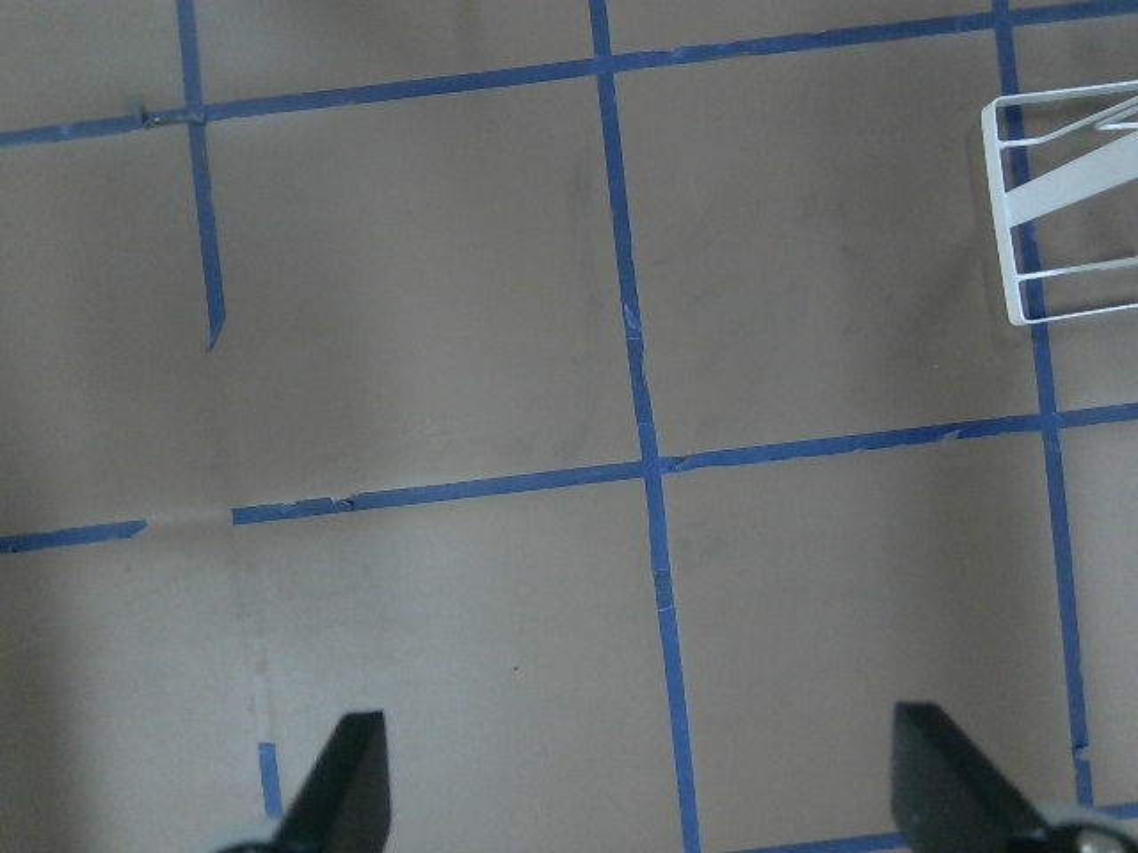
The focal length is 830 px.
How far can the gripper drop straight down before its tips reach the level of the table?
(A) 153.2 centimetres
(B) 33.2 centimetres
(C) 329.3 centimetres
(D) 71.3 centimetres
B
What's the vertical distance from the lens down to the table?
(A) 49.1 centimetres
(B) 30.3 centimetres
A
